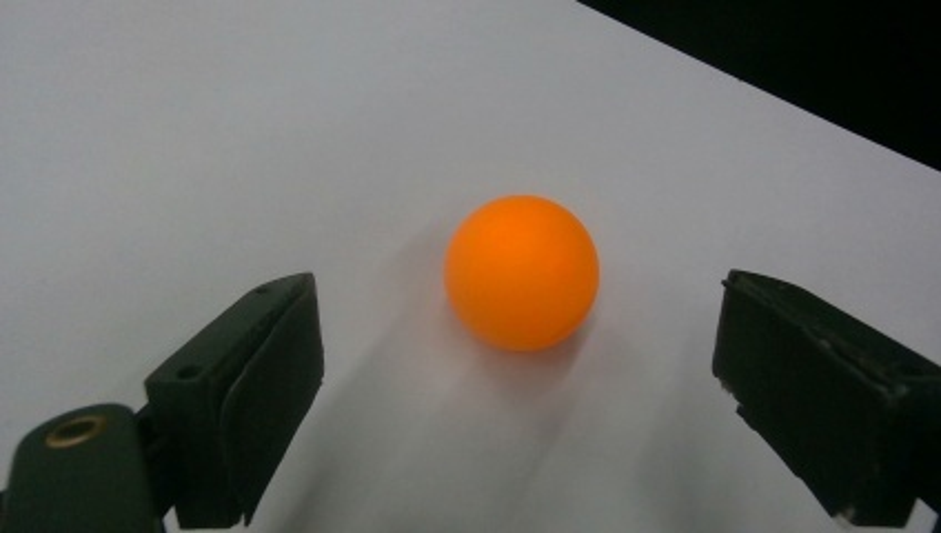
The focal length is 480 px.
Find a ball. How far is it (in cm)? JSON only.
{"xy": [522, 272], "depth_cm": 11.0}
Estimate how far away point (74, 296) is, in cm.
12.3
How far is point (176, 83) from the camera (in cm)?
17.6
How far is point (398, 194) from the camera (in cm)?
16.1
